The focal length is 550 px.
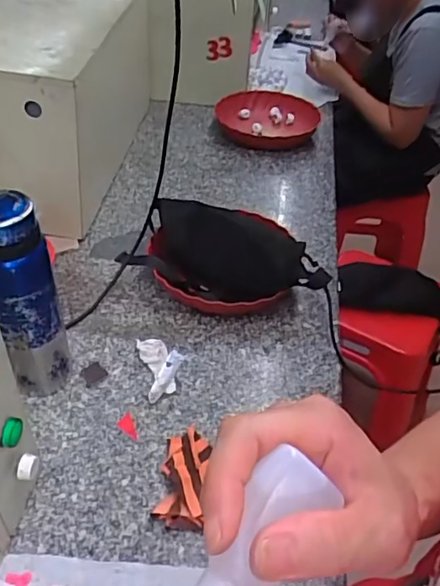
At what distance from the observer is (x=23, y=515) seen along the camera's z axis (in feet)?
1.996

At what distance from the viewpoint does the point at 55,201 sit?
919 millimetres

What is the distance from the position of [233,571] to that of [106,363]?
607mm

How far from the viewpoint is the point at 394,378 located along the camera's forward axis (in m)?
1.270

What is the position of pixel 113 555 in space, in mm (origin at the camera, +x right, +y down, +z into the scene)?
(-112, 277, 582)

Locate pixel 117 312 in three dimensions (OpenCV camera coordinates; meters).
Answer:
(-0.158, 0.031, 0.850)

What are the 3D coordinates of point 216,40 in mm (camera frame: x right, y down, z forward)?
(-9, -603, 1310)

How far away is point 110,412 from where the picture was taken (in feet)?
2.341

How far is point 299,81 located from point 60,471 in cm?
124.8

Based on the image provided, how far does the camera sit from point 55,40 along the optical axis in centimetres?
90.1

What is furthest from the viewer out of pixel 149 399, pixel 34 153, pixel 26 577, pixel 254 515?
pixel 34 153

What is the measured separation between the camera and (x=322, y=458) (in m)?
0.214

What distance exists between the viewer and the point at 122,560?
0.580 metres

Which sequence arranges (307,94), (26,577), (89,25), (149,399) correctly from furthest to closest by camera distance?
1. (307,94)
2. (89,25)
3. (149,399)
4. (26,577)

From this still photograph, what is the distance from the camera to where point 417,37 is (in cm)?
128.7

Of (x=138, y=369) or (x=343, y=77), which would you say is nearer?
(x=138, y=369)

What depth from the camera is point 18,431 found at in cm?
52.2

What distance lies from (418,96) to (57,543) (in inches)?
49.49

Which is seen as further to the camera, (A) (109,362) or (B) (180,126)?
(B) (180,126)

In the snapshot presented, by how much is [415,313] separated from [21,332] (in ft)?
3.022

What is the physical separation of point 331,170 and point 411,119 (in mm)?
336

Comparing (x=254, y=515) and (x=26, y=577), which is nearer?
(x=254, y=515)

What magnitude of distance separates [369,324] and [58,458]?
78.2 centimetres
